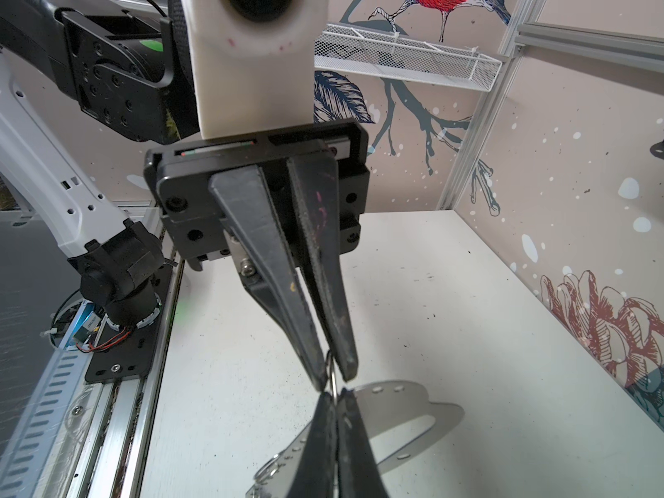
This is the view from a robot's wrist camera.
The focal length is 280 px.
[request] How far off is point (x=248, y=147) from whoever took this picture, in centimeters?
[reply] 12.2 cm
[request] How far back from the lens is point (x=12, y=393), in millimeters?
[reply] 350 mm
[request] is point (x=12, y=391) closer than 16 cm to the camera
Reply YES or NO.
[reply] NO
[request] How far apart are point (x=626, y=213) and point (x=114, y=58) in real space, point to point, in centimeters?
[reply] 72.2 cm
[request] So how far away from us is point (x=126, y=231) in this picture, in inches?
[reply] 14.3 in
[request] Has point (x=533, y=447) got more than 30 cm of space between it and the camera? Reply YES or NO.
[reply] YES
